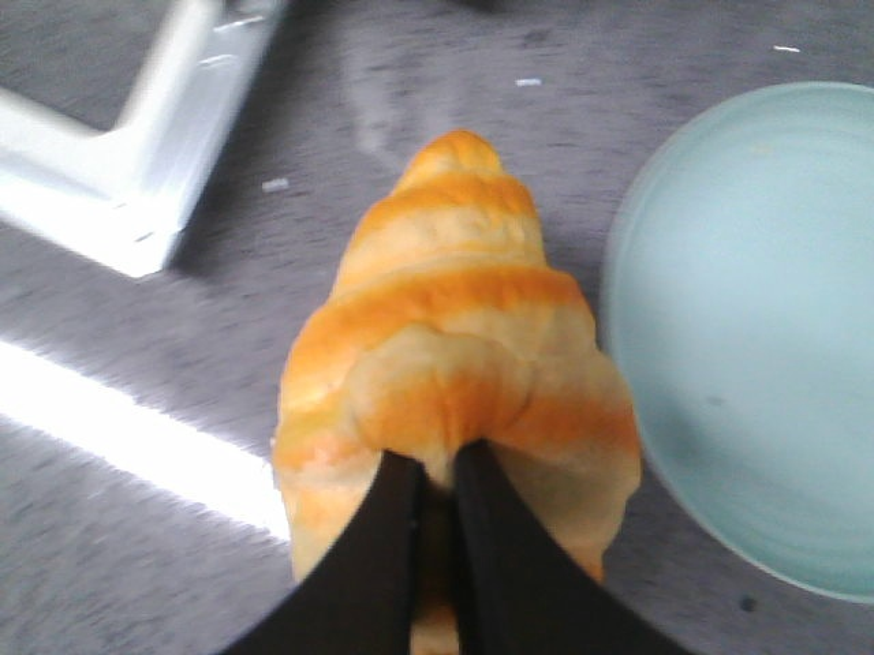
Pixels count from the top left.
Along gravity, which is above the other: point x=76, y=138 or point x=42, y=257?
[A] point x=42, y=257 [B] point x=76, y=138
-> [B] point x=76, y=138
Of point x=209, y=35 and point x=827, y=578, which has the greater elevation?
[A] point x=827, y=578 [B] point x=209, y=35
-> [B] point x=209, y=35
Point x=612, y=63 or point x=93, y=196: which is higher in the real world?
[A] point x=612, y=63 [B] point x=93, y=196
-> [B] point x=93, y=196
